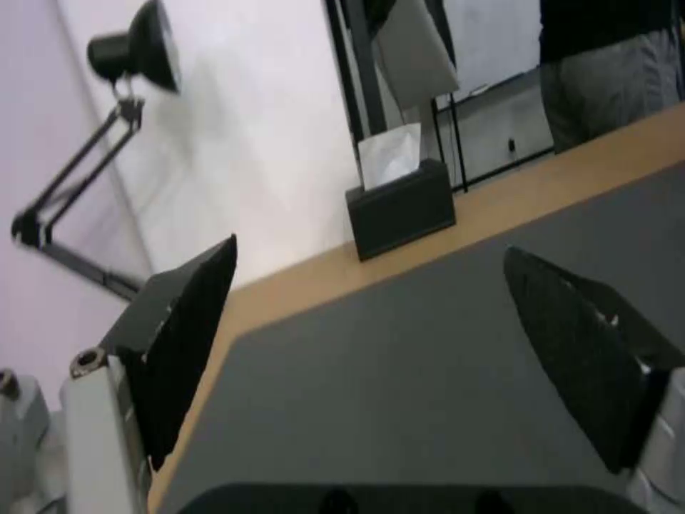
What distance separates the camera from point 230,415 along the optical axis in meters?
0.416

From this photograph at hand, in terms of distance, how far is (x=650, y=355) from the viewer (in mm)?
73

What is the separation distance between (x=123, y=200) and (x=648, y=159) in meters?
1.034

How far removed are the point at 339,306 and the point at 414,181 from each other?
0.762 ft

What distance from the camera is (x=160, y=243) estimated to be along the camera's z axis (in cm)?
80.2

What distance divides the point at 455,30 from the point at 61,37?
254.5cm

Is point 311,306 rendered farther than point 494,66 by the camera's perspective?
No

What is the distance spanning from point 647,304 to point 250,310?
1.892 feet

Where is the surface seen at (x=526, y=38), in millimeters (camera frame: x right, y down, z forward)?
(1402, -1252, 2606)

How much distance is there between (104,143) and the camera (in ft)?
2.373

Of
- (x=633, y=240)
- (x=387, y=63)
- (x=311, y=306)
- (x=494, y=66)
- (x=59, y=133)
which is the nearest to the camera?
(x=633, y=240)

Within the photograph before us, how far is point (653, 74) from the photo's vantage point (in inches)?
36.78

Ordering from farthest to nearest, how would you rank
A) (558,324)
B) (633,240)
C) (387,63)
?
(387,63)
(633,240)
(558,324)

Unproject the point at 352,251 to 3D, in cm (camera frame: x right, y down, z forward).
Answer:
(2.5, -1.2, 74.1)

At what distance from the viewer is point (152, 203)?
0.786 m

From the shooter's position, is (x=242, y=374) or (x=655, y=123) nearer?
(x=242, y=374)

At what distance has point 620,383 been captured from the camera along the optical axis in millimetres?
77

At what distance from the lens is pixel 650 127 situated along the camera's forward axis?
0.735m

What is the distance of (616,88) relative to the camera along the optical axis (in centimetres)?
96.9

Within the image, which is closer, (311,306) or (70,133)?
(311,306)

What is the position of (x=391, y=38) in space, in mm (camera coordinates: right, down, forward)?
(259, -854, 1791)

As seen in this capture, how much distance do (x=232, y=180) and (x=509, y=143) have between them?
8.757 ft

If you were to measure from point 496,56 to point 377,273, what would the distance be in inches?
102.07
